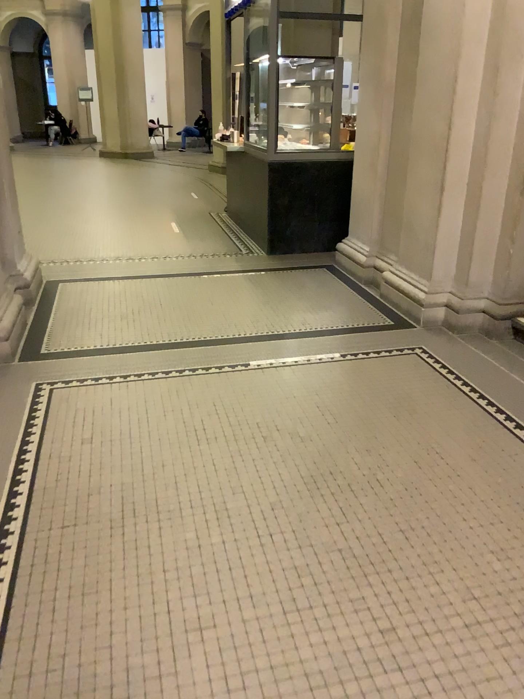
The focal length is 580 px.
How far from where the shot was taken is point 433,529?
219 centimetres

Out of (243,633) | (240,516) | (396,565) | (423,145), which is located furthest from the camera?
(423,145)

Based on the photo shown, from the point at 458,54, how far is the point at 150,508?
3.19 m

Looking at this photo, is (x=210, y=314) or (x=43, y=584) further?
(x=210, y=314)

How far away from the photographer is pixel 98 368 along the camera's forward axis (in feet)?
11.4

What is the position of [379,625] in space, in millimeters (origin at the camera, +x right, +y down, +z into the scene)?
(363, 868, 1780)

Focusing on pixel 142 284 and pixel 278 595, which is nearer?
pixel 278 595

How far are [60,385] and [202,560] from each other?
1.65 meters

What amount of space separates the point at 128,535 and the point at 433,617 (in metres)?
1.09

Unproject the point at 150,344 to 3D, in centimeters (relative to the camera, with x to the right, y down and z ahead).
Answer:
(-73, 1, 381)

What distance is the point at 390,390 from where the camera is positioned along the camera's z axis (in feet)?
10.7

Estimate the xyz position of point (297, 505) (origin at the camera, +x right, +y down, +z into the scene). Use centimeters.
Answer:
(15, 65, 231)

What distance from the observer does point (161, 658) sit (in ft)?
5.41

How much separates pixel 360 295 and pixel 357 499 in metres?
2.72

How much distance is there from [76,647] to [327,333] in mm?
2699

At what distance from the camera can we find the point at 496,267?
12.8 ft

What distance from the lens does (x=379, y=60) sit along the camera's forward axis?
4910 millimetres

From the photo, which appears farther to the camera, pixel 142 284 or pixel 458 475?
pixel 142 284

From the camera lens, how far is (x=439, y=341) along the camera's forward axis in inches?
154

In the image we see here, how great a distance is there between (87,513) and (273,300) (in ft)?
8.91

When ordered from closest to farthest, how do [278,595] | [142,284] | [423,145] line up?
[278,595] < [423,145] < [142,284]

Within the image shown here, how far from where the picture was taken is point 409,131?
177 inches

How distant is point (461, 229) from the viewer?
3967 millimetres
